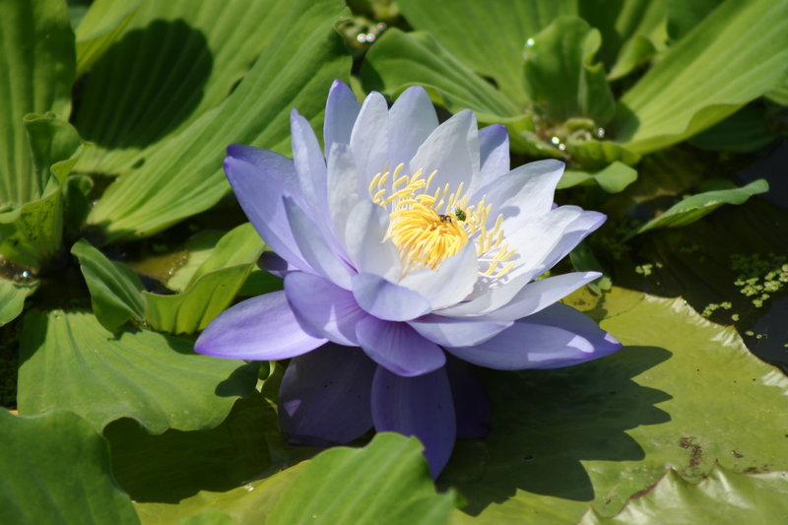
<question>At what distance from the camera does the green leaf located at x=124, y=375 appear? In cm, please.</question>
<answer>44.9 centimetres</answer>
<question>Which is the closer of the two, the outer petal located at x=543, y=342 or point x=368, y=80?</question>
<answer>The outer petal located at x=543, y=342</answer>
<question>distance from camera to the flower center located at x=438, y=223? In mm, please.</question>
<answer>449 millimetres</answer>
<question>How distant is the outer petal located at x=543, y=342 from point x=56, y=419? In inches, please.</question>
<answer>6.2 inches</answer>
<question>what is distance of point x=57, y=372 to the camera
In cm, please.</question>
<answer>45.4 centimetres</answer>
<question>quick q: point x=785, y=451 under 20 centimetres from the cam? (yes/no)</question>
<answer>No</answer>
